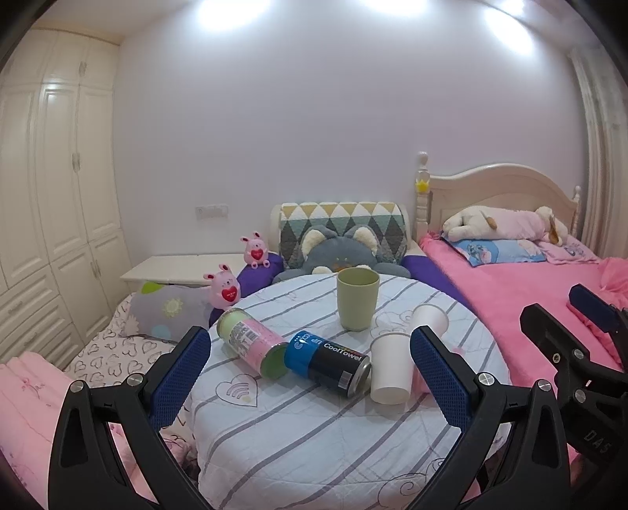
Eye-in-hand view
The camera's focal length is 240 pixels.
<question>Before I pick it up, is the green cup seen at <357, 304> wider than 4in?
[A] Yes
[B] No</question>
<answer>B</answer>
